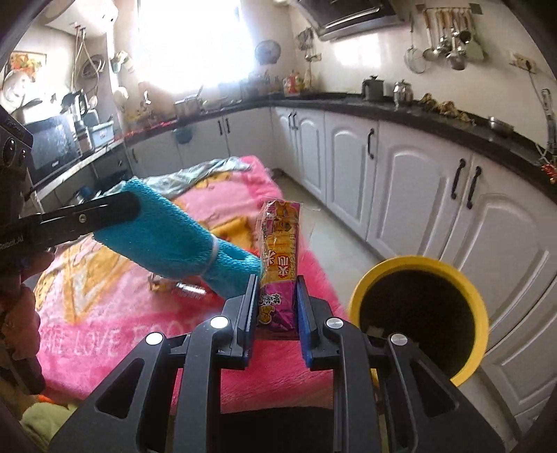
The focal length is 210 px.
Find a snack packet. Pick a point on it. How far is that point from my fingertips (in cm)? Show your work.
Where the fingertips would meet: at (278, 288), depth ~ 12.9 cm
Snack packet: at (279, 228), depth ~ 13.3 cm
Forward = object depth - fingertip depth = 13.3 - 12.9 = 0.4 cm
Right of the fingertips ~ 0.1 cm
Down from the fingertips ~ -3.7 cm
Straight-line distance = sqrt(forward**2 + right**2 + down**2) = sqrt(0.4**2 + 0.1**2 + (-3.7)**2) = 3.7 cm
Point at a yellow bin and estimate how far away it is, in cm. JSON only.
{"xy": [420, 298], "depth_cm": 36.0}
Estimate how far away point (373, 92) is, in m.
1.034
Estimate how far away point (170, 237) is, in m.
0.124
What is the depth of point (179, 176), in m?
0.670
